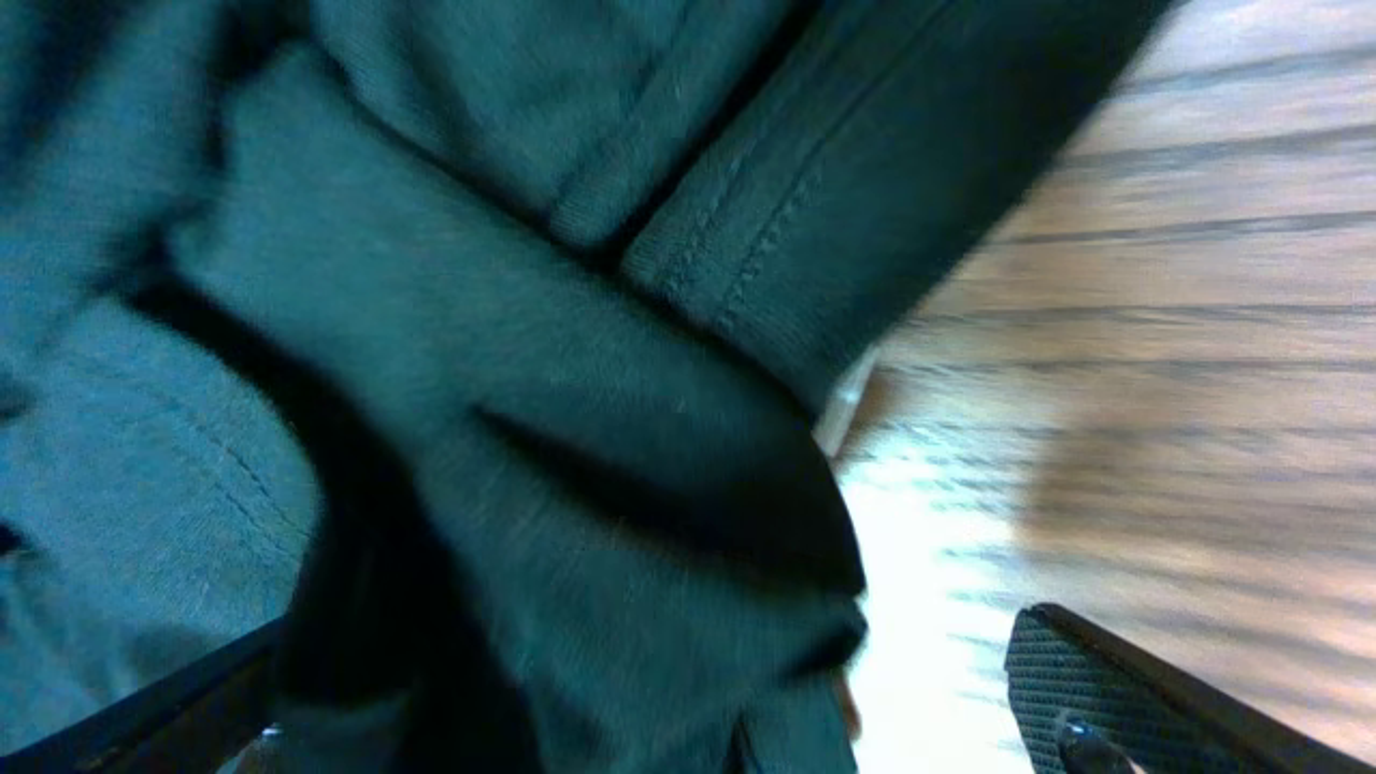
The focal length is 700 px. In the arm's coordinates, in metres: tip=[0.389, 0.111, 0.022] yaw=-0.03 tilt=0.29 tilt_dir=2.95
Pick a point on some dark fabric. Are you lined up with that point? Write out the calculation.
Dark fabric: pixel (360, 379)
Where the gripper would land: (680, 640)
Gap right in the picture ≈ -0.048 m
Gap up in the picture ≈ 0.032 m
Picture right, in the arm's axes = (cos(yaw), sin(yaw)) = (cos(-0.03), sin(-0.03)) = (1.000, -0.030)
Picture up, in the arm's axes = (-sin(yaw), cos(yaw)) = (0.030, 1.000)
Move = gap right × picture right + gap up × picture up = -0.048 × (1.000, -0.030) + 0.032 × (0.030, 1.000) = (-0.047, 0.033) m
New position = tip + move = (0.389, 0.111) + (-0.047, 0.033) = (0.342, 0.144) m
Distance to move = √((-0.047)² + 0.033²) = 0.057 m
Lined up (within 0.02 m)? 0.057 ≥ 0.02, so no
